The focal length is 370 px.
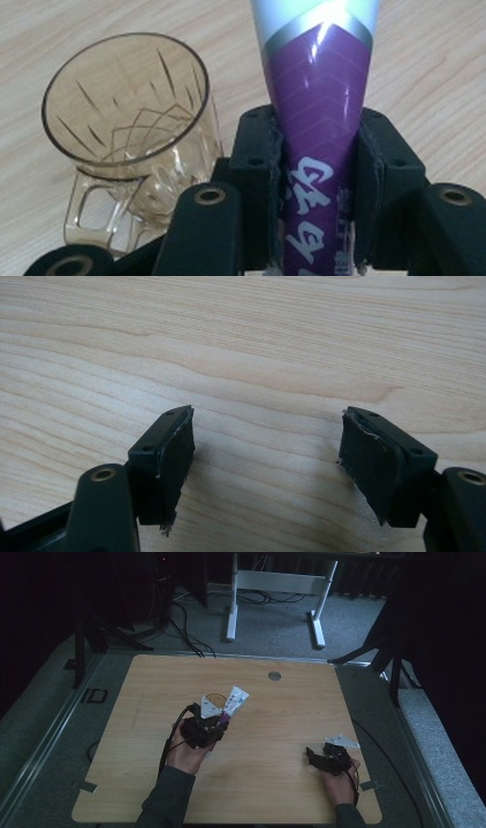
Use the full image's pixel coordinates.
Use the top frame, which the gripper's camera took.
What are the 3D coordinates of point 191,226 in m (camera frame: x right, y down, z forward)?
(-0.009, 0.015, 0.065)

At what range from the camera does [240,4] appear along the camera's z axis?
351 mm

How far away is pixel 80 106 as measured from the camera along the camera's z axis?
206 millimetres

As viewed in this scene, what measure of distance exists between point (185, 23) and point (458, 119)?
0.247m

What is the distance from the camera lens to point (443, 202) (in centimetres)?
6.7

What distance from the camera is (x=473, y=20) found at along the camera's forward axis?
322 mm

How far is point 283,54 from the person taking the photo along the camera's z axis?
88 mm

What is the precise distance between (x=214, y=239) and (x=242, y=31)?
0.959 ft

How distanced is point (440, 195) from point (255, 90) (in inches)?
9.32

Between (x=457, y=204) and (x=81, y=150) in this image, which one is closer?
(x=457, y=204)

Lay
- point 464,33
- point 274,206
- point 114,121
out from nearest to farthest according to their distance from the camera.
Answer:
point 274,206, point 114,121, point 464,33

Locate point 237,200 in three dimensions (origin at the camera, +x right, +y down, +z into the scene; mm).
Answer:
(-1, 12, 72)

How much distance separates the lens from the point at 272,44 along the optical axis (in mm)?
89

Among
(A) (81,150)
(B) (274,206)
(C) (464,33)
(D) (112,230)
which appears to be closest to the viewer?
(B) (274,206)

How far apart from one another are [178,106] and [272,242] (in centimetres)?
17.8

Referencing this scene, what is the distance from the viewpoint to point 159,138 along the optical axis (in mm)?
270

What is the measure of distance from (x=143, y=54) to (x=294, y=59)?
0.142 meters

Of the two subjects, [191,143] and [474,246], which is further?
[191,143]

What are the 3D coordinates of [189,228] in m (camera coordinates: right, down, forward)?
(-0.009, 0.015, 0.065)

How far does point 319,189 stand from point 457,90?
0.831 ft

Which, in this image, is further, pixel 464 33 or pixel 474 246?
pixel 464 33

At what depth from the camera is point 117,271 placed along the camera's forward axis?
6.5 cm

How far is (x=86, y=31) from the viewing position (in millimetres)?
346
